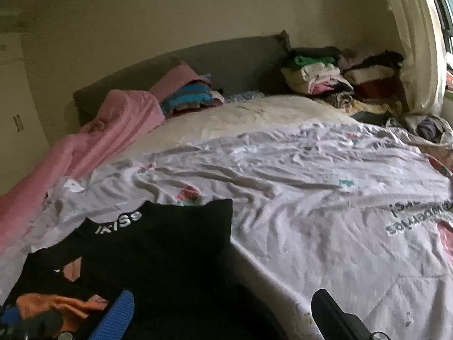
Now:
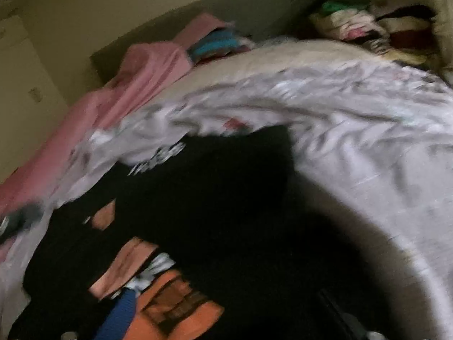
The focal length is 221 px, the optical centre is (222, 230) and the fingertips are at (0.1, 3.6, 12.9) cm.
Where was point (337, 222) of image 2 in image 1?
[257, 289]
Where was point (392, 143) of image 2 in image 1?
[324, 212]
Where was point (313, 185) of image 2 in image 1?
[242, 257]
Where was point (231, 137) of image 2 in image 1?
[183, 209]
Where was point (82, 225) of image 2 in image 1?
[55, 273]
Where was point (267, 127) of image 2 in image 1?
[214, 201]
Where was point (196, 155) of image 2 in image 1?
[151, 225]
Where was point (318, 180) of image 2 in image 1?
[246, 254]
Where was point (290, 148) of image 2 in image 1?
[231, 221]
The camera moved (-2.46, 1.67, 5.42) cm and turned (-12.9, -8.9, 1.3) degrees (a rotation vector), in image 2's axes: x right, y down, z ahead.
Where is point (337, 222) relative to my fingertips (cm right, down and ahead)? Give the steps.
In image 1: (257, 289)
Lens distortion: too large to triangulate
Estimated depth: about 14.9 cm
Right of the camera: about 8.6 cm
Down from the camera: about -0.6 cm
From the fingertips = (right, down, depth) - fingertips = (8.6, -0.6, 14.9) - (0.1, 3.6, 12.9) = (8.5, -4.2, 2.0) cm
Between the fingers? no
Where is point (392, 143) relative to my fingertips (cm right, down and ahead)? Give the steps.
In image 1: (324, 212)
Lens distortion: too large to triangulate
Estimated depth: about 19.7 cm
Right of the camera: about 20.9 cm
Down from the camera: about -10.7 cm
From the fingertips = (right, down, depth) - fingertips = (20.9, -10.7, 19.7) - (0.1, 3.6, 12.9) = (20.8, -14.3, 6.8) cm
Between the fingers? no
